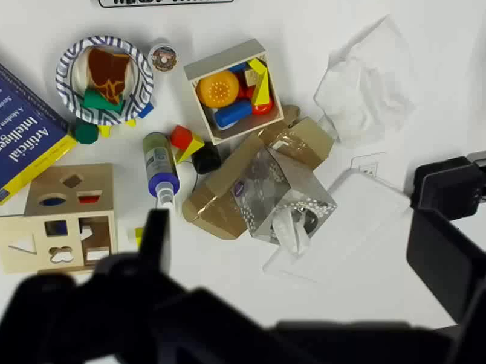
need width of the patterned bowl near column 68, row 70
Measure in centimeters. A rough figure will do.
14
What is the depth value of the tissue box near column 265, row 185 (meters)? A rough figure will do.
0.79
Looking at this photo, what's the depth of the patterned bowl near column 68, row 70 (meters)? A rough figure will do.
0.66
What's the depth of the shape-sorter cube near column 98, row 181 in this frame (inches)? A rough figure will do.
30
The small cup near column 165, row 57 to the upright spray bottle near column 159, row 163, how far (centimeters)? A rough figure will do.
17
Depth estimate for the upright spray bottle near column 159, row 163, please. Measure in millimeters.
710
